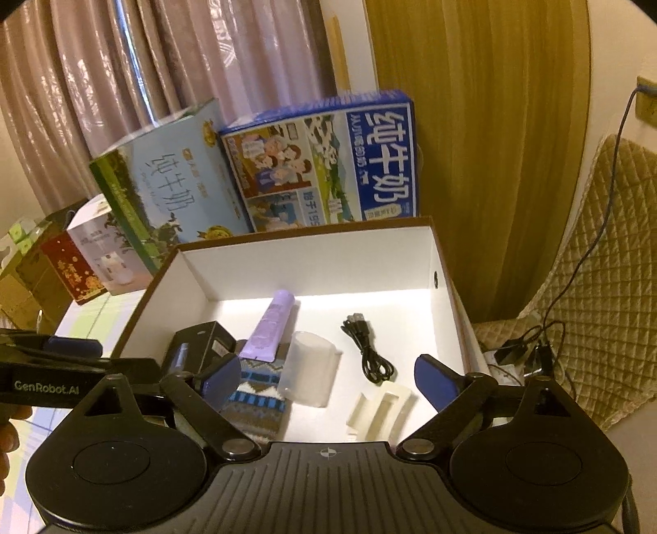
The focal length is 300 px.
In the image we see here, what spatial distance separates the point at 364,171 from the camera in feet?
1.416

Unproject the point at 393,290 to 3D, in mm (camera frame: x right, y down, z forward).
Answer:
(90, 9, 413)

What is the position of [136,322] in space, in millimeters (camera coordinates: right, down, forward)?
(-225, 45, 309)

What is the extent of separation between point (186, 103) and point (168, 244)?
99.6 centimetres

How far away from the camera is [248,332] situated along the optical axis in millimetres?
412

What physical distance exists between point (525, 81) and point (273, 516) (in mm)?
673

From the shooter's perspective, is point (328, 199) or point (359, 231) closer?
point (359, 231)

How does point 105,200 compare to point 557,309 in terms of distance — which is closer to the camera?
point 105,200

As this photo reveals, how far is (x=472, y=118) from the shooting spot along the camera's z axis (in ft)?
1.506

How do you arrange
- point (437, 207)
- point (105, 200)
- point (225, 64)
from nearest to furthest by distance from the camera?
point (105, 200) < point (437, 207) < point (225, 64)

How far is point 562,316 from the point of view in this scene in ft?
1.950

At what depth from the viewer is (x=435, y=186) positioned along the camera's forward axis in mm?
556

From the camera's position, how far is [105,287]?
1.788 ft

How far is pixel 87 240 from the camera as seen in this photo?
0.436 meters

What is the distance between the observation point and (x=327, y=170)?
43.4 centimetres

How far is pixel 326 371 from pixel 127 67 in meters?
1.452

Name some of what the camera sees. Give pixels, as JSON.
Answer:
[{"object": "clear cup", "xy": [308, 374]}]

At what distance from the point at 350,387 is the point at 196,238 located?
13.24 inches
